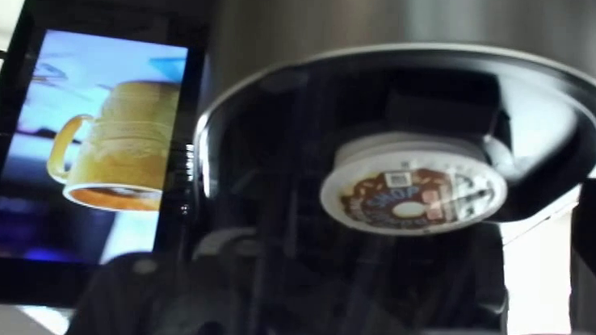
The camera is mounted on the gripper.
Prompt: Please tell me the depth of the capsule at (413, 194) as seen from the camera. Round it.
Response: 0.16 metres.

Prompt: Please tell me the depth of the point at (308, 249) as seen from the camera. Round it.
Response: 0.21 metres.

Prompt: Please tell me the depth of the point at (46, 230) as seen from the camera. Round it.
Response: 0.21 metres.

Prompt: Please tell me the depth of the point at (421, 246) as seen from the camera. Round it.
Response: 0.22 metres.

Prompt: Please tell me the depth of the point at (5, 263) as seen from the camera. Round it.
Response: 0.20 metres.

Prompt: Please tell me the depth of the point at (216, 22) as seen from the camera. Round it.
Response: 0.16 metres.

